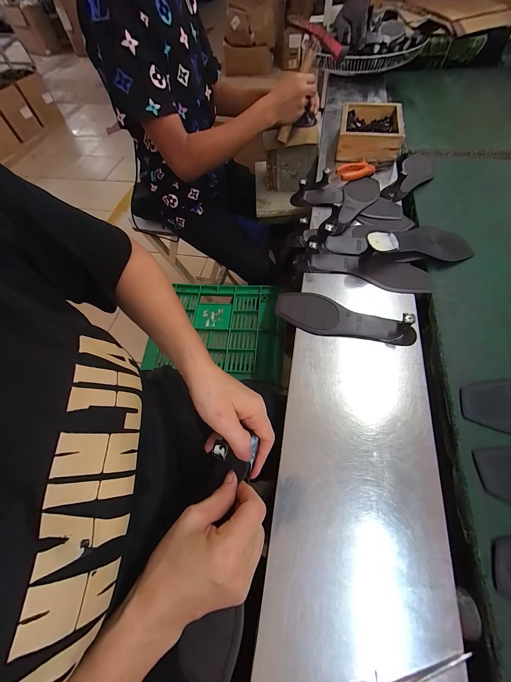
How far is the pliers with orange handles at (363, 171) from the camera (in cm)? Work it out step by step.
Endpoints: (334, 174), (391, 165)
True size ≈ 14.1 cm
Size in pixels = √((391 - 334)² + (174 - 165)²) = 58 px
Focal length ≈ 250 px
Distance from the camera = focal length × true size / size in pixels = 250 × 14.1 / 58 = 60.8 cm
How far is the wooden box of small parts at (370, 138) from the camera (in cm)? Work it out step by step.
Endpoints: (338, 134), (405, 134)
True size ≈ 17.7 cm
Size in pixels = 405 - 338 = 67 px
Distance from the camera = focal length × true size / size in pixels = 250 × 17.7 / 67 = 66.0 cm
